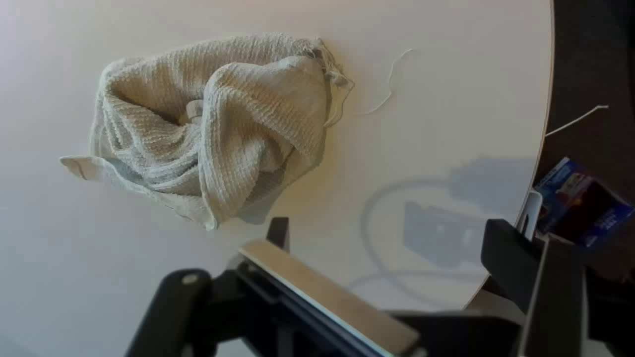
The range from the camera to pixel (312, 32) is 32.4 centimetres.
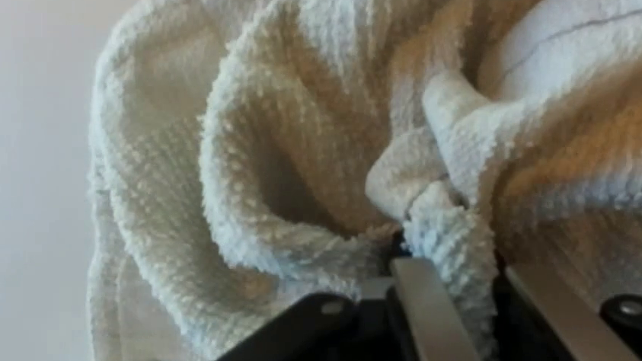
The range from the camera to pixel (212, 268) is 15.1 centimetres.
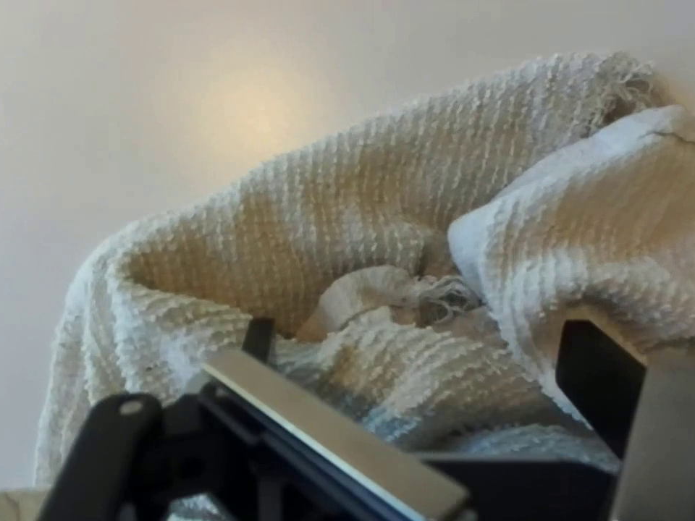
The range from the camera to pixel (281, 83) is 21.5 centimetres.
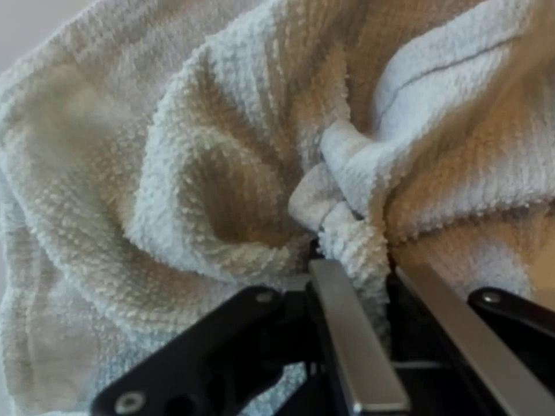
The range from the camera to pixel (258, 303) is 10.8 centimetres.
